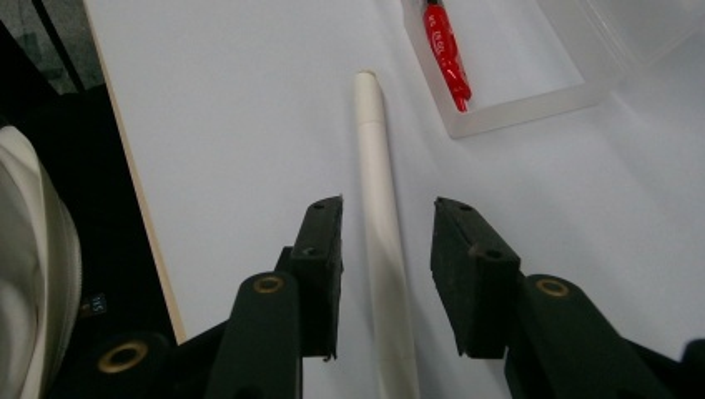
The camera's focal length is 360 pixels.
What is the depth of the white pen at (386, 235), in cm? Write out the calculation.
True size ≈ 1.3 cm
Opposite edges: (367, 237), (400, 234)
Apparent size = √((400 - 367)² + (237 - 234)²) = 33 px
Depth = focal length · true size / apparent size = 360 · 1.3 / 33 = 14.2 cm
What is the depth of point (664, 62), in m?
0.163
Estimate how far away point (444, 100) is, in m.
0.156
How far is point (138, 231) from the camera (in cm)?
27.5
